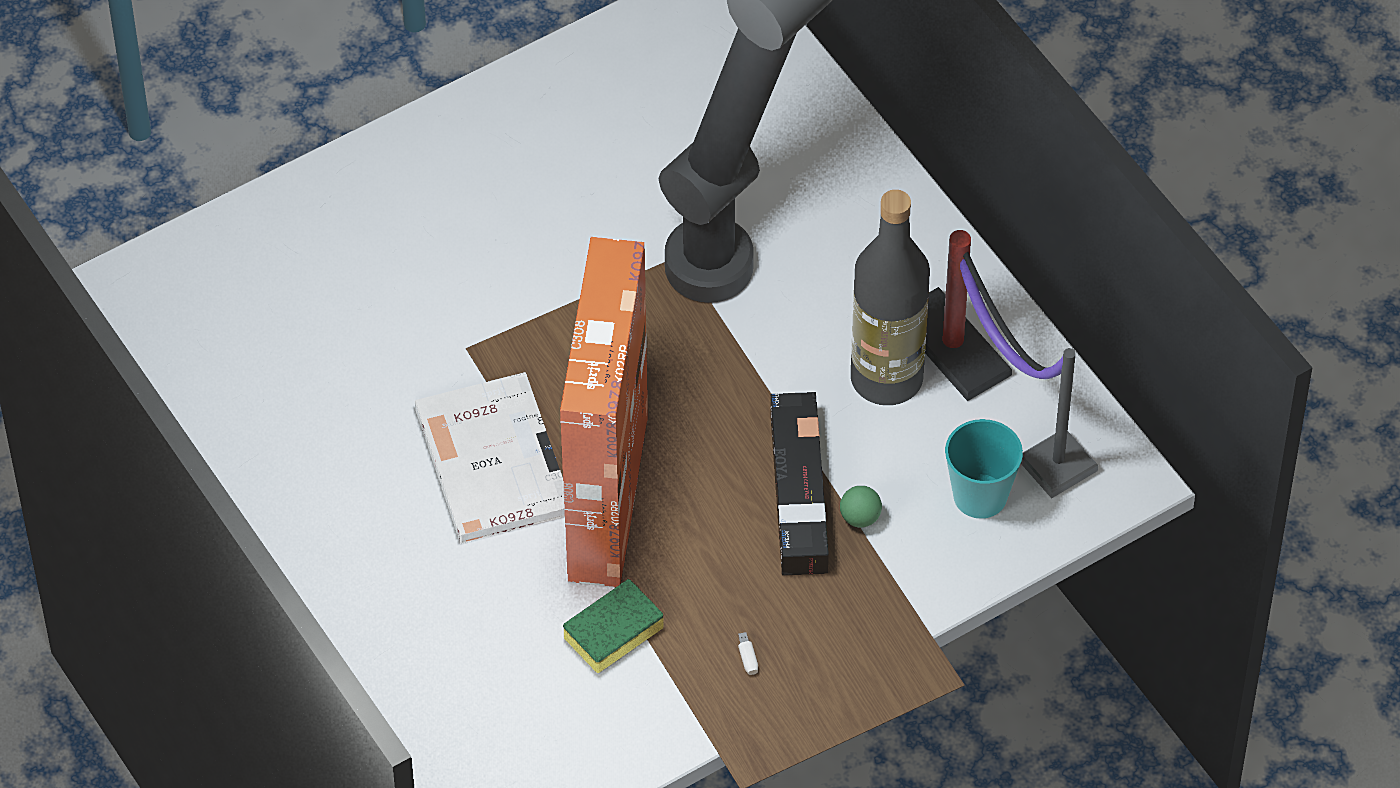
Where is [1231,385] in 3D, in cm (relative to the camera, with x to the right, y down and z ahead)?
(54.9, -0.9, 516.7)

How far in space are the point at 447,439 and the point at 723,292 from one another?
33.8 centimetres

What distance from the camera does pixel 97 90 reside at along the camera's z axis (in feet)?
20.64

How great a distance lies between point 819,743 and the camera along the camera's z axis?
493.9cm

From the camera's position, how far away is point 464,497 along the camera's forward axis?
5.09m

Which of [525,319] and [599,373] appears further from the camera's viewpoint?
[525,319]

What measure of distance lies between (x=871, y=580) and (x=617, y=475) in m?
0.32

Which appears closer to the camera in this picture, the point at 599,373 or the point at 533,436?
the point at 599,373

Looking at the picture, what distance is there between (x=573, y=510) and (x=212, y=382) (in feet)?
1.56

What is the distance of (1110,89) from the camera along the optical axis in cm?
629.0

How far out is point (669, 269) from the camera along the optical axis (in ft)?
17.17

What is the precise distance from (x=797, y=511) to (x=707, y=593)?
0.12m

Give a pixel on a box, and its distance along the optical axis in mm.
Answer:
(604, 411), 4792 mm

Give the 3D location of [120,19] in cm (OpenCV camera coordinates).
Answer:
(-70.1, -45.3, 604.7)

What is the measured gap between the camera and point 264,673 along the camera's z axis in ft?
15.91

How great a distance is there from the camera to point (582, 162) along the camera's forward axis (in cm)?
535.0

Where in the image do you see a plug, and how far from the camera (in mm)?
[747,654], 4984 mm

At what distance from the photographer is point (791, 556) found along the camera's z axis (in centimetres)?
502.2
